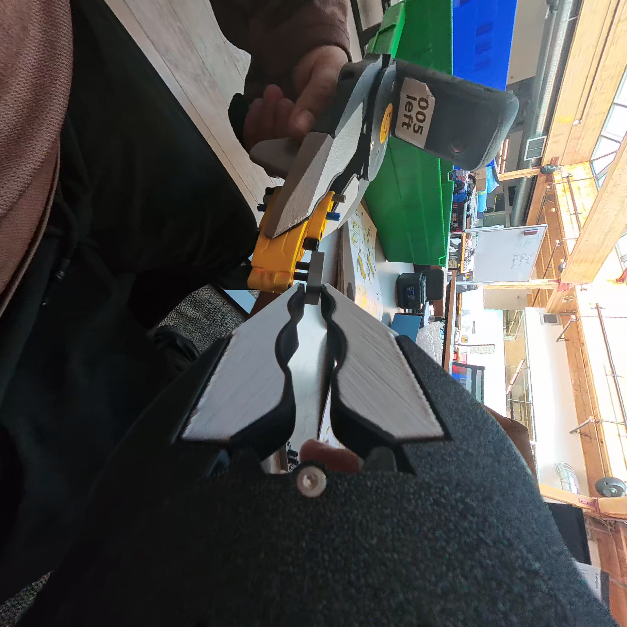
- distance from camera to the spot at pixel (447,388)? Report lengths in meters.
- 0.077 m
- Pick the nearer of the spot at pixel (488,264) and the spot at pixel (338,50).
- the spot at pixel (338,50)
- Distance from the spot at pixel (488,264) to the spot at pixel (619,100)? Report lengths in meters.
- 4.982 m
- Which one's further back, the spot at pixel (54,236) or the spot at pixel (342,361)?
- the spot at pixel (54,236)
